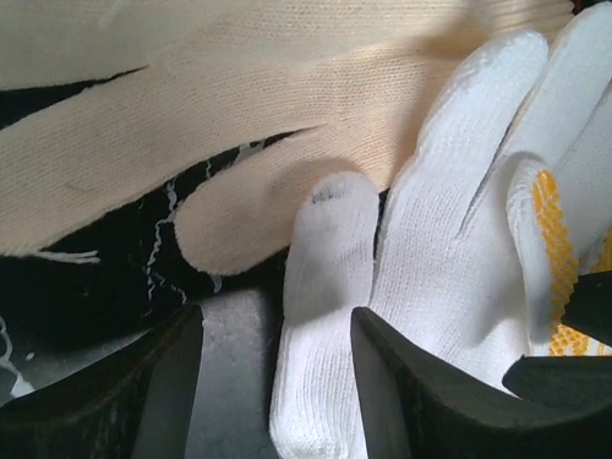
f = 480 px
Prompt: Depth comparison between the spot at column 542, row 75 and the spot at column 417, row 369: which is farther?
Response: That would be the spot at column 542, row 75.

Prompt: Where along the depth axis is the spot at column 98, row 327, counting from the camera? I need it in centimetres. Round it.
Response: That's 14cm.

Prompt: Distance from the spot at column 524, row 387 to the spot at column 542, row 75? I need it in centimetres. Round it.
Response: I'd say 10cm.

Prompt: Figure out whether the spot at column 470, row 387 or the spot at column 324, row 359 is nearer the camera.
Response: I'd say the spot at column 470, row 387.

